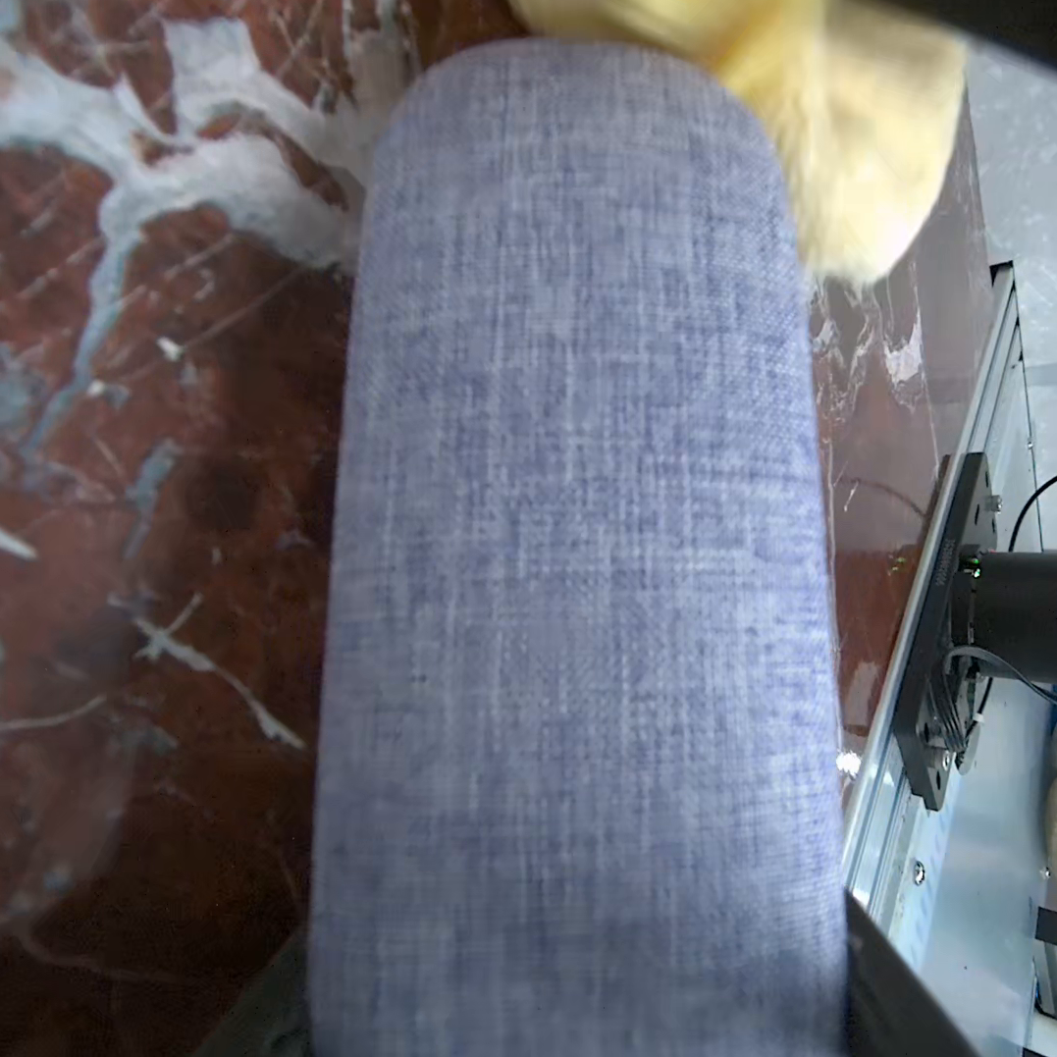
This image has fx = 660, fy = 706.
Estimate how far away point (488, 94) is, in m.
0.085
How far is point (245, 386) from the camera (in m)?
0.088
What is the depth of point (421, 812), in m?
0.068
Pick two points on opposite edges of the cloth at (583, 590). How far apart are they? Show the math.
Physical size ≈ 5.9 cm
Edges: (331, 590), (827, 590)
Size in pixels = 827 − 331 = 496 px
